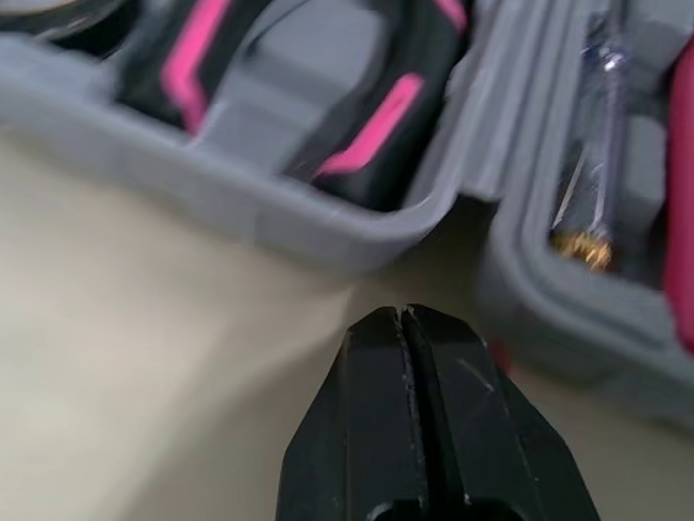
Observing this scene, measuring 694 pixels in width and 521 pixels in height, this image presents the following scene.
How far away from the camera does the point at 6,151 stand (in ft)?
0.354

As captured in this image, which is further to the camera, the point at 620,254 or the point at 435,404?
the point at 620,254

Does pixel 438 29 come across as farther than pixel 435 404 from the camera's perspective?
Yes

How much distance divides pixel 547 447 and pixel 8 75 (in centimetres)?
9.0

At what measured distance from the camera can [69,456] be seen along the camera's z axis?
0.283 feet

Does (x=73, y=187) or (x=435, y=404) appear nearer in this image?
(x=435, y=404)

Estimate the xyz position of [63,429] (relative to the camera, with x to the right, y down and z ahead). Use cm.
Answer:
(-4.4, 2.6, 8.8)

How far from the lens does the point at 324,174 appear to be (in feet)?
0.306

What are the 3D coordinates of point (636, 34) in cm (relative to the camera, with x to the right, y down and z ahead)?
(7.0, -5.5, 13.8)

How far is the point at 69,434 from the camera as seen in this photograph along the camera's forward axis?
0.288 feet

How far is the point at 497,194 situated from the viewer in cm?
9.2

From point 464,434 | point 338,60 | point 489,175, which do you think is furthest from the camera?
point 338,60

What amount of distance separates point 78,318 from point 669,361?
3.76 inches

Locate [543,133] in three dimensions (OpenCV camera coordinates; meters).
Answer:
(0.036, -0.023, 0.103)

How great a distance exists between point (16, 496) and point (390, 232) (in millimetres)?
66

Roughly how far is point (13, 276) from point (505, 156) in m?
0.086

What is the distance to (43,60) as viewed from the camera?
91 millimetres

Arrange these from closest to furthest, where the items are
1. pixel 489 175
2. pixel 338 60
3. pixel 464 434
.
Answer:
pixel 464 434, pixel 489 175, pixel 338 60

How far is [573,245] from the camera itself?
0.097 metres

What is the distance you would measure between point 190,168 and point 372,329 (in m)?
0.036

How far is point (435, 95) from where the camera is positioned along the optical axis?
10.6 centimetres

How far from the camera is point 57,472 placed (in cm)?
8.5

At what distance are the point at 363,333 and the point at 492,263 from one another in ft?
0.076
